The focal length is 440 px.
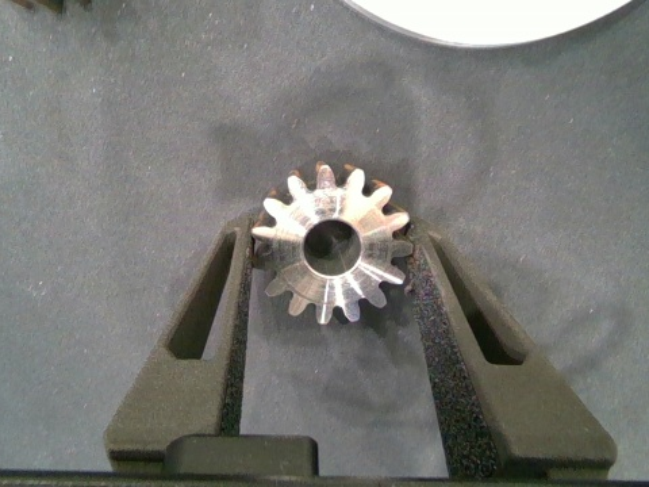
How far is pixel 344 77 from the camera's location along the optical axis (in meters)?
0.128

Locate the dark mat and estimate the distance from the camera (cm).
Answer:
[22, 271], 13.4 cm

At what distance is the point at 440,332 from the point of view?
0.097 metres

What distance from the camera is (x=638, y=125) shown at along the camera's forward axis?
0.139 m

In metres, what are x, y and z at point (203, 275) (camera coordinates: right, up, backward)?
(-0.027, -0.007, -0.097)

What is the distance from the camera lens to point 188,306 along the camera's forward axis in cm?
8.8

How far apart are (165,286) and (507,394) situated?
0.104 m

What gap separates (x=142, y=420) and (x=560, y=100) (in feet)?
0.457

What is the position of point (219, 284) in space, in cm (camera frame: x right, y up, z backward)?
(-2.5, -1.0, -10.3)

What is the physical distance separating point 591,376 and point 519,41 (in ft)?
0.375

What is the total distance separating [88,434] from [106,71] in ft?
0.403

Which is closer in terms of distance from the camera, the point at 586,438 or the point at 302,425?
the point at 586,438

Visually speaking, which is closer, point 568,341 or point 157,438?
point 157,438

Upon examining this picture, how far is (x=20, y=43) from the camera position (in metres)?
0.119

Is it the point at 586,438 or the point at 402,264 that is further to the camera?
the point at 402,264

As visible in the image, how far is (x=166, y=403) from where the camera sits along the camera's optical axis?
68 millimetres

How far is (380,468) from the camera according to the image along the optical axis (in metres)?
0.162

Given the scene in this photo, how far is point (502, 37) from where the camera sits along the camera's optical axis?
0.402 feet
